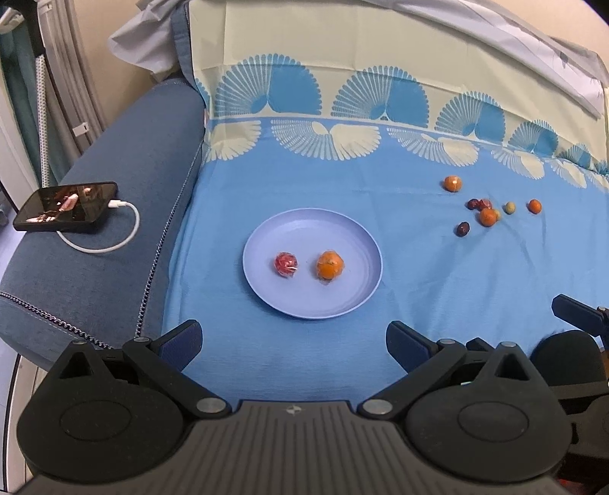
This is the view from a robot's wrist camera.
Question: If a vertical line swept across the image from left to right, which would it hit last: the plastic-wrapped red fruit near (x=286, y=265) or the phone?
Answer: The plastic-wrapped red fruit.

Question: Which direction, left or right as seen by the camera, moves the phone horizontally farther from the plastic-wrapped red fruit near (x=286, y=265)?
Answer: Left.

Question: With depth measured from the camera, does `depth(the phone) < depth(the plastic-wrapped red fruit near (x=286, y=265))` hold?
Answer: Yes.

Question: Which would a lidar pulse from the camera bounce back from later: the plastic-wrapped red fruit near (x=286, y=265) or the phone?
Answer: The plastic-wrapped red fruit.

